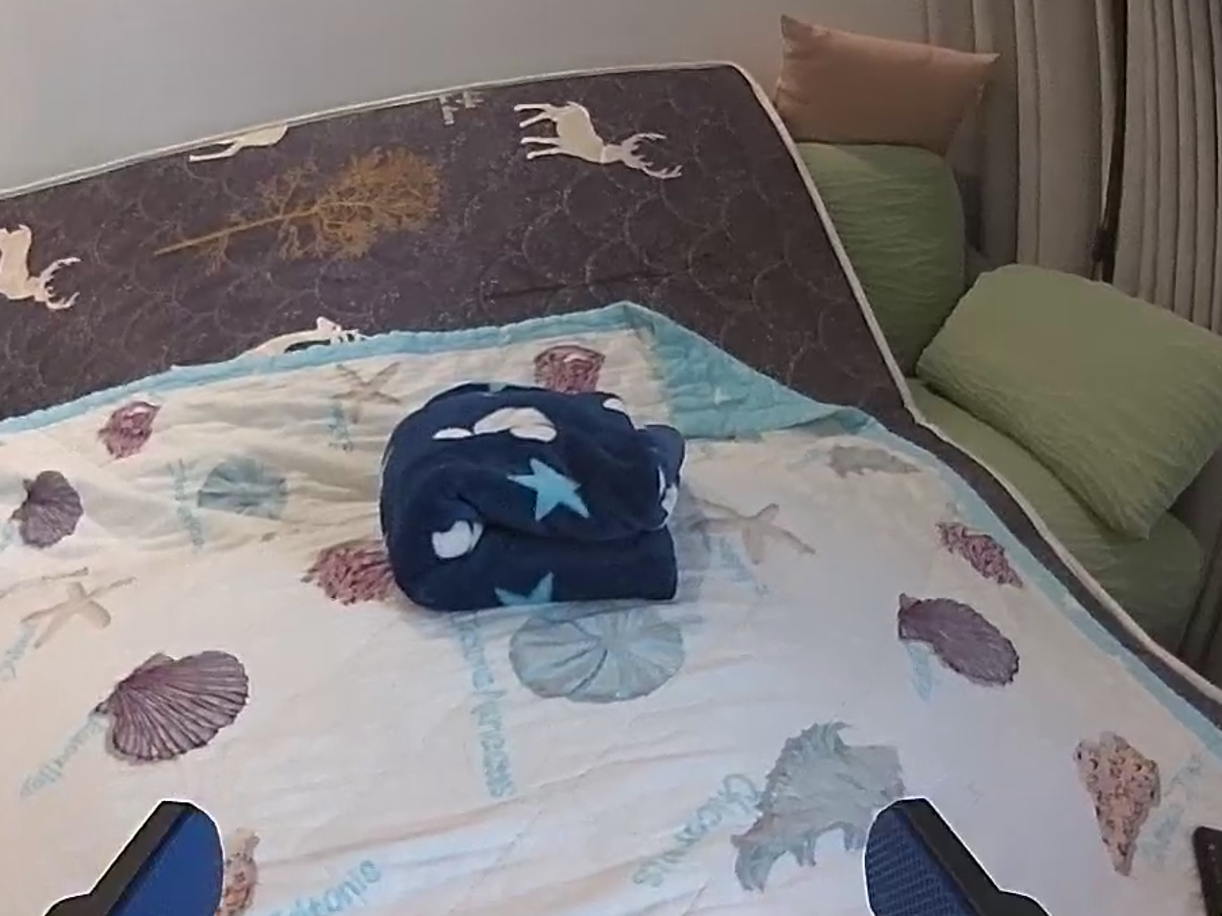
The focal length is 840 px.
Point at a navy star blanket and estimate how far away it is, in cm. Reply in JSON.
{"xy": [513, 494], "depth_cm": 54.2}
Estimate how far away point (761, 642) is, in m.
0.534
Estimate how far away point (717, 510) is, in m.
0.709
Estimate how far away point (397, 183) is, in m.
1.169
